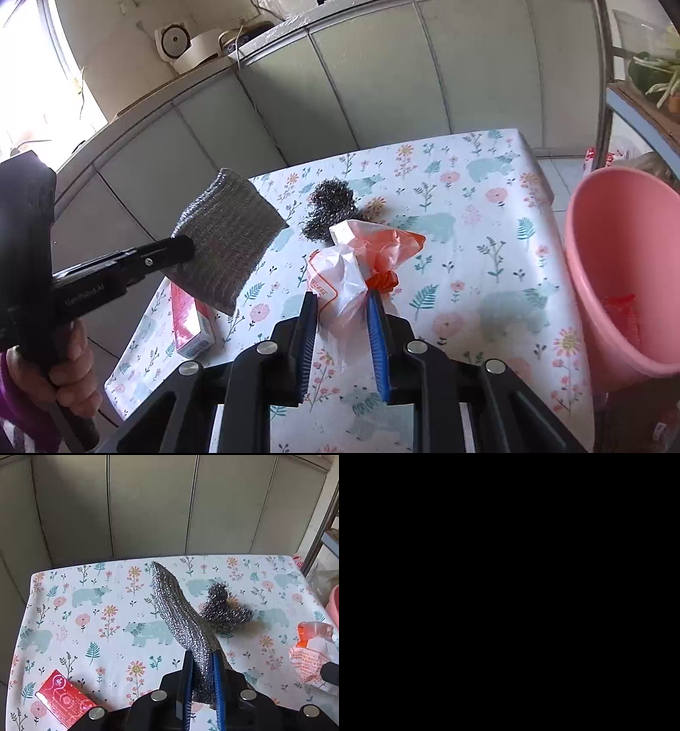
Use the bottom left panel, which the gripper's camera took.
Along the camera's viewing axis, point (x=253, y=624) is 10.6 in out.
Comparing how far the red box at (x=65, y=699) and the floral tablecloth at (x=80, y=612) are from the camera, the nearer is the red box.
Of the two, the dark steel wool ball at (x=225, y=609) and point (x=288, y=714), the one nearest the camera is point (x=288, y=714).
The depth of point (x=120, y=582) is 12.6 in.
From the camera's viewpoint, the farther of point (x=226, y=518) and point (x=338, y=539) is point (x=226, y=518).
The distance from the camera to point (x=157, y=518) is 37.5 in.
